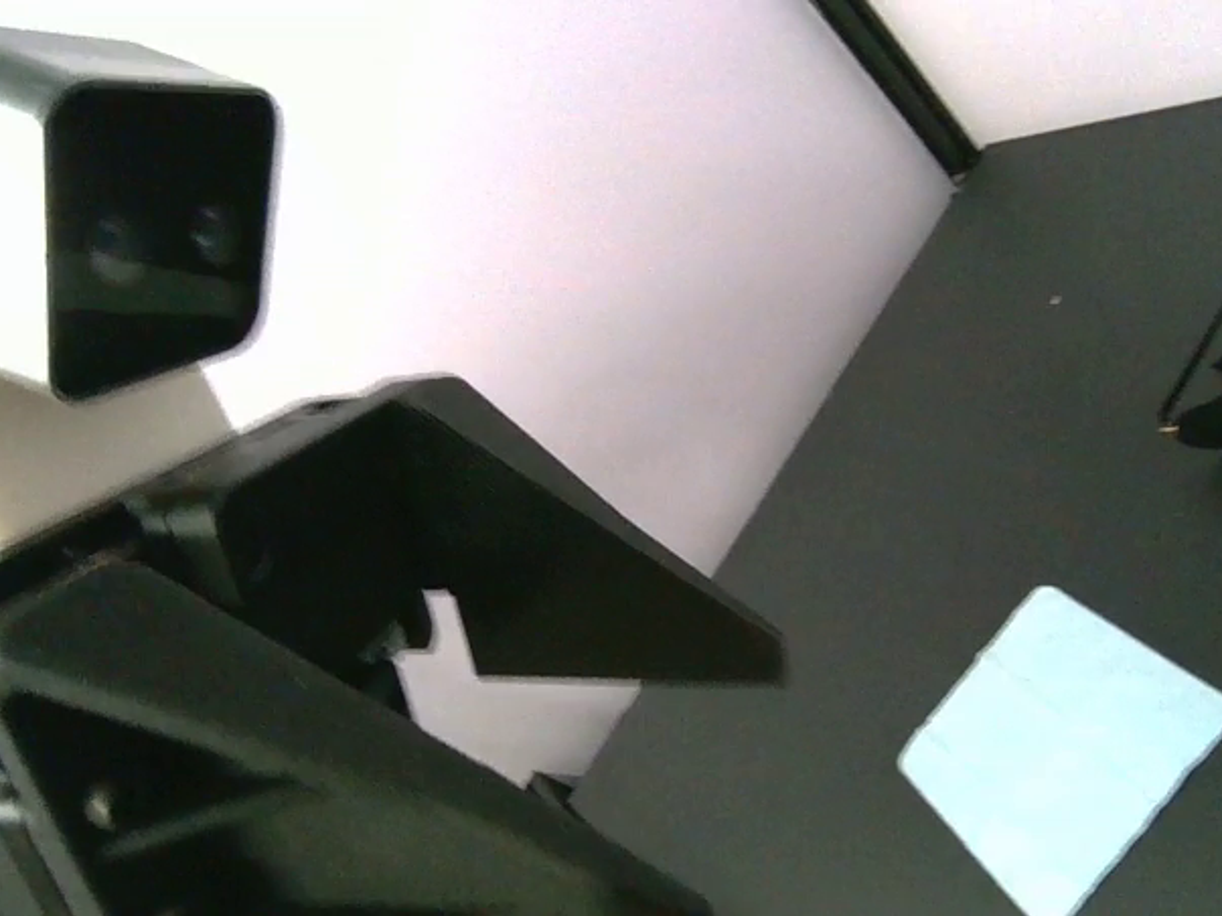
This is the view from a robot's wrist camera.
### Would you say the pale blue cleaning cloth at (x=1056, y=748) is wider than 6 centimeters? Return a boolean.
True

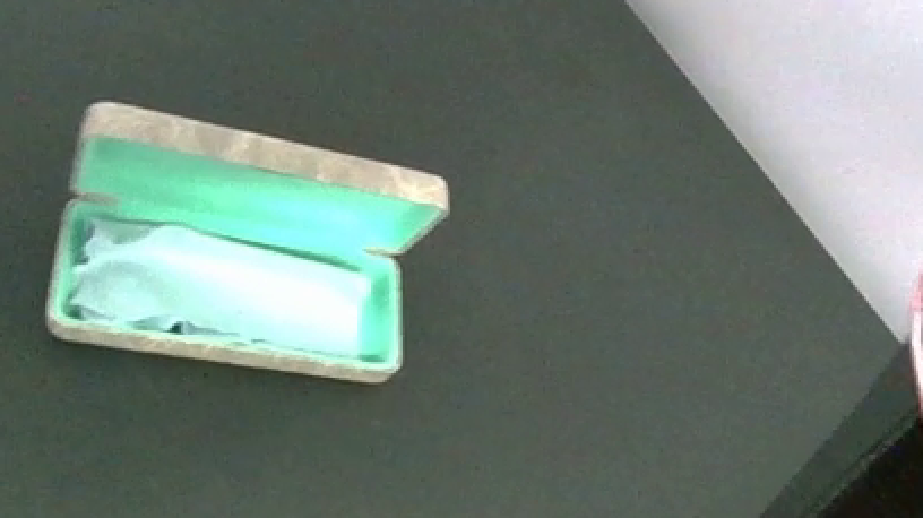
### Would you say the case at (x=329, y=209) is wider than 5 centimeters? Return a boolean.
True

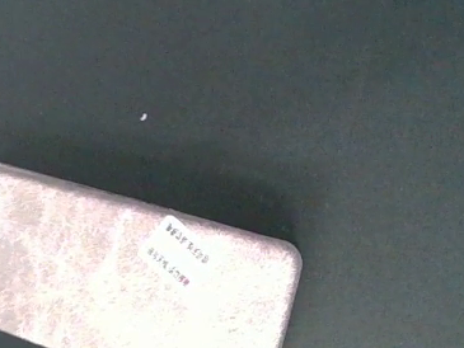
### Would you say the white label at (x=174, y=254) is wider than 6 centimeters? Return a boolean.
False

